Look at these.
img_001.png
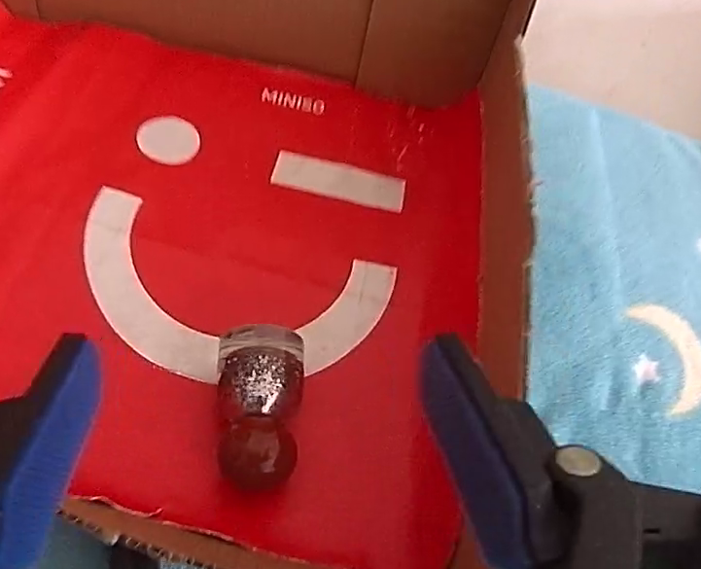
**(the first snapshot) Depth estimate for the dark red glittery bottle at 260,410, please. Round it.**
0.20m

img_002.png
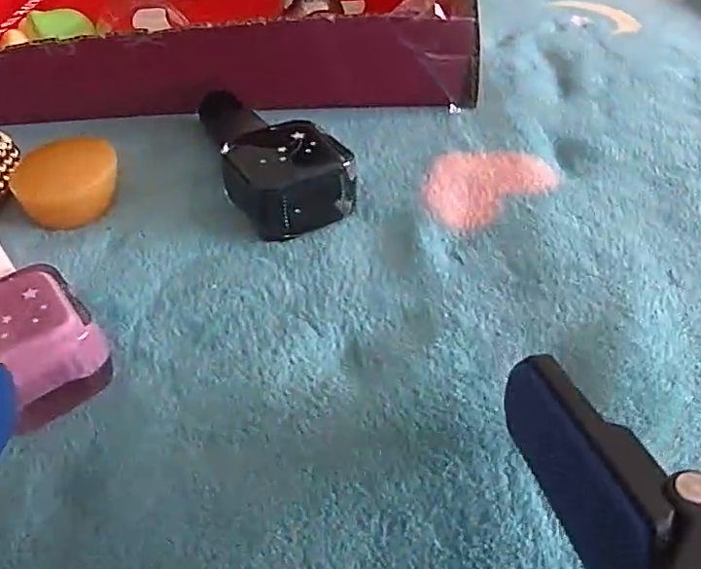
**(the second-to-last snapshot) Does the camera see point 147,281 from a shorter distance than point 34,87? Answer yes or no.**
yes

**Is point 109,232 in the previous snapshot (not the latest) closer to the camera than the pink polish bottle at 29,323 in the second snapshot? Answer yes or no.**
no

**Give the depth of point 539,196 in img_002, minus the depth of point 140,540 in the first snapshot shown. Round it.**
0.04m

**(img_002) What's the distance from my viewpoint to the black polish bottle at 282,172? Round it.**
0.17m

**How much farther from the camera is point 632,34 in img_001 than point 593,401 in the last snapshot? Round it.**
0.94m

